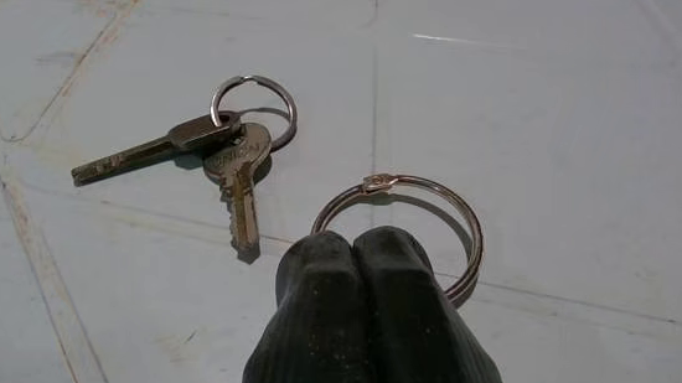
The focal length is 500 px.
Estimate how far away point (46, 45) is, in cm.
18.7
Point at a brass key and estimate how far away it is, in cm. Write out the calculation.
Pixel: (197, 135)
Edges: (73, 177), (239, 122)
Span in the image = √((239 − 73)² + (177 − 122)²) = 175 px
Actual span ≈ 4.7 cm
Distance = focal length × actual span / span in the image = 500 × 4.7 / 175 = 13.4 cm
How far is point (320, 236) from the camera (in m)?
0.10
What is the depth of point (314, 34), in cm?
18.9
